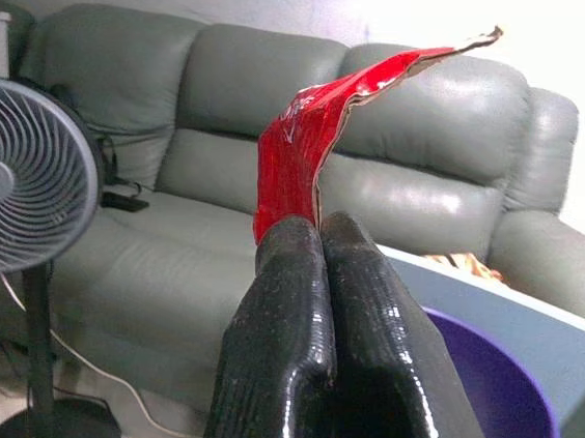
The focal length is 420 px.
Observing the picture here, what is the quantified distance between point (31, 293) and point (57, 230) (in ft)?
0.749

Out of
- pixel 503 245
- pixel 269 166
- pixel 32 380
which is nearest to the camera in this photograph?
pixel 269 166

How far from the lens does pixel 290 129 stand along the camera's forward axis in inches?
4.92

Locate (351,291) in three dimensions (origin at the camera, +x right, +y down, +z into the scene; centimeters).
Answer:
(0.9, 1.1, 6.6)

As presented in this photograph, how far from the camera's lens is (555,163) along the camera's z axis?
116.2 cm

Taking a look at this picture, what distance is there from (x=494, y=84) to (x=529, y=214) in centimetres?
36.2

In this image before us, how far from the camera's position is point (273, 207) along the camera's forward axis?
0.443 feet

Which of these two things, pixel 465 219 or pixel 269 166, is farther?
pixel 465 219

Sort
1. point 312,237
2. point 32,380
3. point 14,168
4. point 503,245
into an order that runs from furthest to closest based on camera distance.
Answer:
point 503,245, point 32,380, point 14,168, point 312,237

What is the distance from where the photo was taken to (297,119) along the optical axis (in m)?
0.122

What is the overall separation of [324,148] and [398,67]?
2.6cm

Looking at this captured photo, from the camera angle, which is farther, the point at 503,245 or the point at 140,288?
the point at 503,245

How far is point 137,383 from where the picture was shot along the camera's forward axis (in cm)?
94.5

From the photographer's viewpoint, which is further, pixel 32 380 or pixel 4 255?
pixel 32 380

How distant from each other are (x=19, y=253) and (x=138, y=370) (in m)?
0.456

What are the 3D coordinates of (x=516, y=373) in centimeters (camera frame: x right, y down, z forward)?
(27.5, 19.0, 53.4)

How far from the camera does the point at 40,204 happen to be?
560mm

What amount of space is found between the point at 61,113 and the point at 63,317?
0.546 metres

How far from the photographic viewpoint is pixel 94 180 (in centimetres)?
57.1

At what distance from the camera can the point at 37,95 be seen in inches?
20.77

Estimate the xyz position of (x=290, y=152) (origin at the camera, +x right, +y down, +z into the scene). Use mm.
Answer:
(-1, -20, 124)

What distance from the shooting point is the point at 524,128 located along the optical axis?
45.64 inches

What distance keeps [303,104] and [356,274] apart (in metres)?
0.071
